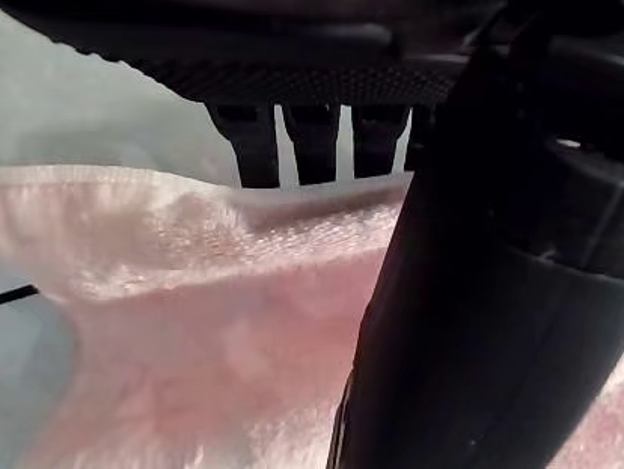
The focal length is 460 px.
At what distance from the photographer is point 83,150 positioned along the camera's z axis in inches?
9.83

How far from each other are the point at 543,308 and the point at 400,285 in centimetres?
1.9

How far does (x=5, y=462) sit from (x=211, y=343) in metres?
0.208

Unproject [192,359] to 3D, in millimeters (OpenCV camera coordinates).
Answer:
(-45, 48, 181)

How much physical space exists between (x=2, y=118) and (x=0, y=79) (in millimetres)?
19

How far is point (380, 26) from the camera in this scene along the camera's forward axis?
0.178ft

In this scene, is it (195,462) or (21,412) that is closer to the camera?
(195,462)

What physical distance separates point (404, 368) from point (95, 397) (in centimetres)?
17.4

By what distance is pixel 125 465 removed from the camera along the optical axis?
178mm

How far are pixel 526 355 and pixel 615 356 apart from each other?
0.016m

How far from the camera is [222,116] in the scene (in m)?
0.108

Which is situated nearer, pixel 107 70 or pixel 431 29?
pixel 431 29

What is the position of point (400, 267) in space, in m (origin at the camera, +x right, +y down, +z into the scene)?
(0.012, 0.005, 0.062)

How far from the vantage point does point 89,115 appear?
24.6cm

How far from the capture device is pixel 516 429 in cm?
5.7

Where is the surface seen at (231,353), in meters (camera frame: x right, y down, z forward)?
(-0.030, 0.045, 0.175)

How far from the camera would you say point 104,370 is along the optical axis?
0.657 ft

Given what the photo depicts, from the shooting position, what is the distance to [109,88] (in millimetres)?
240

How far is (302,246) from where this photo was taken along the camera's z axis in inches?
6.13

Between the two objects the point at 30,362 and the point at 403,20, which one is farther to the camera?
the point at 30,362

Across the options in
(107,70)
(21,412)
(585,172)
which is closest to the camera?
(585,172)

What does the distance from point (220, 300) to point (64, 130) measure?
0.453 ft

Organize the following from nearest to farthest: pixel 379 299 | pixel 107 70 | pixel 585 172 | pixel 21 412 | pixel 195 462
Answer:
pixel 585 172 < pixel 379 299 < pixel 195 462 < pixel 107 70 < pixel 21 412
